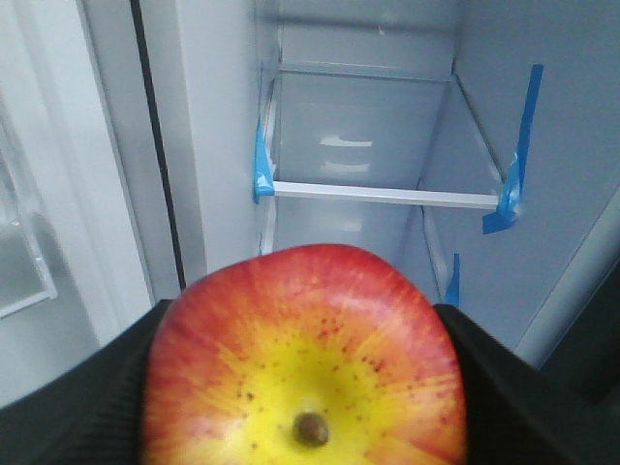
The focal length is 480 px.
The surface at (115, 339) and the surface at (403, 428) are 5.8 centimeters apart.
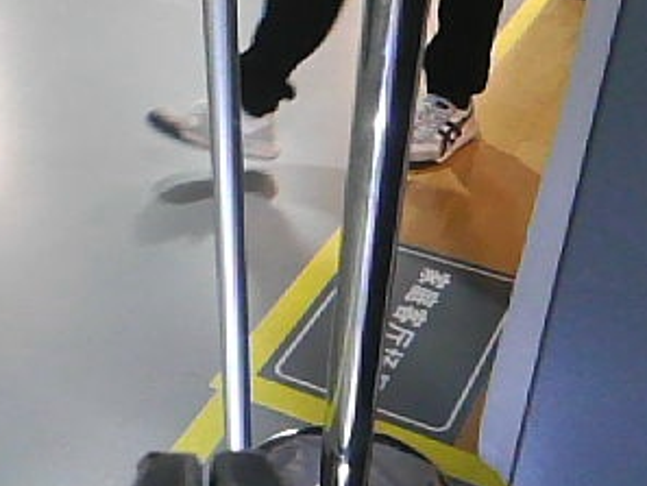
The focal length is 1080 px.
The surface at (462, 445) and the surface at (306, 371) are 25.2 centimeters apart.
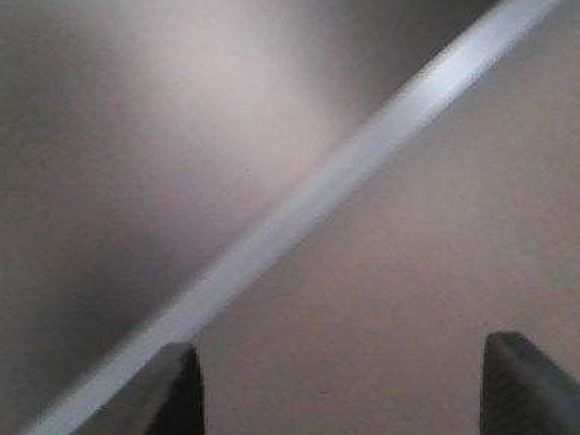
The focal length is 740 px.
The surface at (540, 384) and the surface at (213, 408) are 40.3 centimeters apart.
